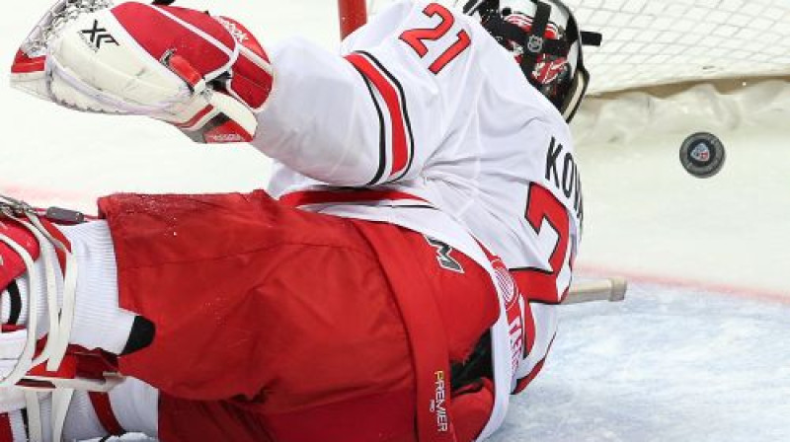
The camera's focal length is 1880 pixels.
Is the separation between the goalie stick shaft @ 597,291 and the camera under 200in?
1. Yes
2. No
1.
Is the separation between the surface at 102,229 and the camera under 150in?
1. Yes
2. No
1.
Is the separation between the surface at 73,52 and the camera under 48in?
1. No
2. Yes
1.
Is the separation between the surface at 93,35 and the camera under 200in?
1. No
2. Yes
2.
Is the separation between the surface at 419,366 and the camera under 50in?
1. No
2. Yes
1.
